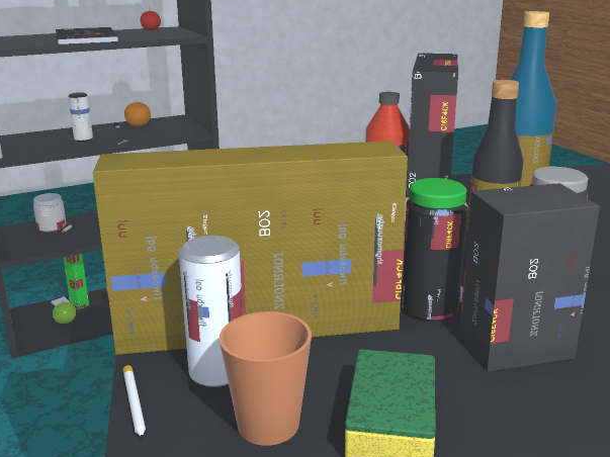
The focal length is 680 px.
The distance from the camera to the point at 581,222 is 60.9 centimeters.
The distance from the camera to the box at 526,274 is 61.8 centimeters.
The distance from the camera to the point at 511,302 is 62.6 centimeters.
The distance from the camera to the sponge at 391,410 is 54.3 centimeters.
